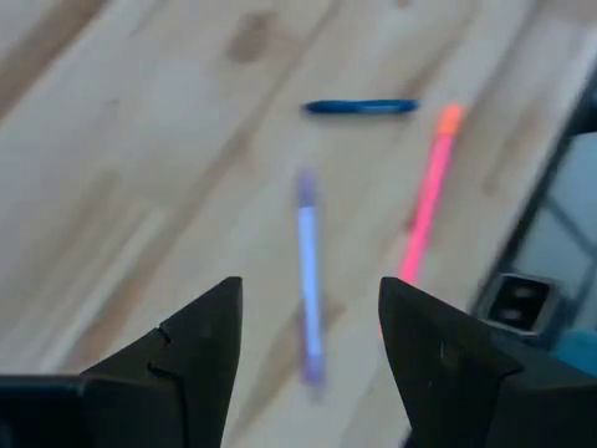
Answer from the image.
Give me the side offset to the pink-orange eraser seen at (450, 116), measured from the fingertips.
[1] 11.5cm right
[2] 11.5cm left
[1]
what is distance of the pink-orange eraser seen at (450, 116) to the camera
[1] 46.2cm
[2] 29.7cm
[2]
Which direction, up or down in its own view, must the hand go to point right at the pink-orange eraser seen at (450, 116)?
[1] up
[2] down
[1]
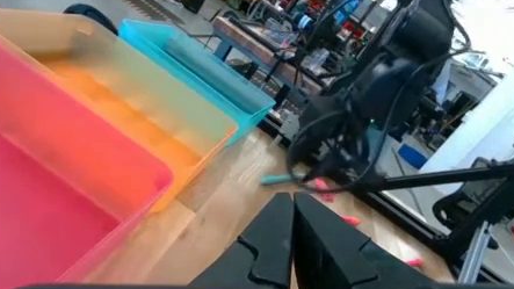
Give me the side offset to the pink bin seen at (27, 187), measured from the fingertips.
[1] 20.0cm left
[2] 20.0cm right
[1]
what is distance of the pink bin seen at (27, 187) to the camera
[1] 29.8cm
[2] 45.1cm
[1]
